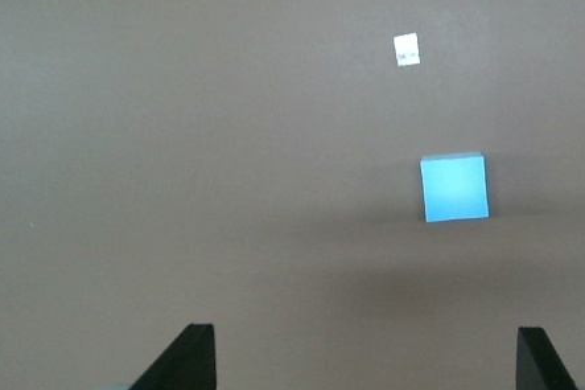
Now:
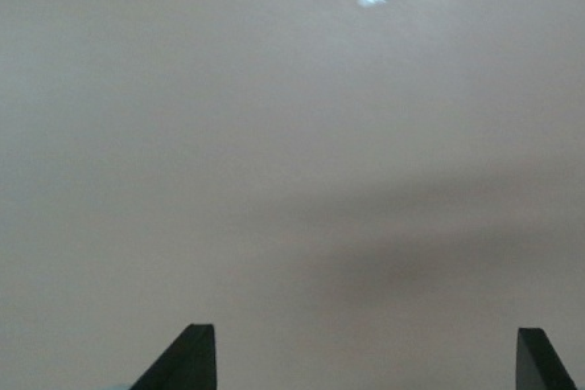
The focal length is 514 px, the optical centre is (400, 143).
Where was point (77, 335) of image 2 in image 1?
[78, 363]
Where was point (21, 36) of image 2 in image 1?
[65, 63]
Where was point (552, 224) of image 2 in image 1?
[572, 301]
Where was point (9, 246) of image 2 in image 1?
[25, 267]
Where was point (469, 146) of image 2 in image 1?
[493, 213]
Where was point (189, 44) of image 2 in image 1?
[224, 86]
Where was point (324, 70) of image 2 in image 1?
[354, 124]
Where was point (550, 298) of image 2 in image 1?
hidden
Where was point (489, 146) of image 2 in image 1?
[514, 215]
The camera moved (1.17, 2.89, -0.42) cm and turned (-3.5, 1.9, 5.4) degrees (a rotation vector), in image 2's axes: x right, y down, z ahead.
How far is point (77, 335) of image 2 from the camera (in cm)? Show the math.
Match in image 1: (78, 363)
Lens distortion: small
With the camera's turn undone = (78, 363) rotated by (3.5, -1.9, -5.4) degrees = (83, 361)
Shift in y = 361 - 335 = 26 px
Pixels from centre = 361 - 143 = 218 px
Depth = (focal length × move down - pixels from centre × move ahead) / shift = (514 × 2.89 - 218 × (-0.42)) / 26 = (1485.46 - (-91.56)) / 26 = 1577.02 / 26 = 60.7 cm
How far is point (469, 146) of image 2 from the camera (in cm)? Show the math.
Match in image 1: (493, 213)
Lens distortion: small
With the camera's turn undone = (493, 213) rotated by (3.5, -1.9, -5.4) degrees = (480, 173)
Shift in y = 173 - 146 = 27 px
Pixels from centre = 173 - 143 = 30 px
Depth = (focal length × move down - pixels from centre × move ahead) / shift = (514 × 2.89 - 30 × (-0.42)) / 27 = (1485.46 - (-12.6)) / 27 = 1498.06 / 27 = 55.5 cm
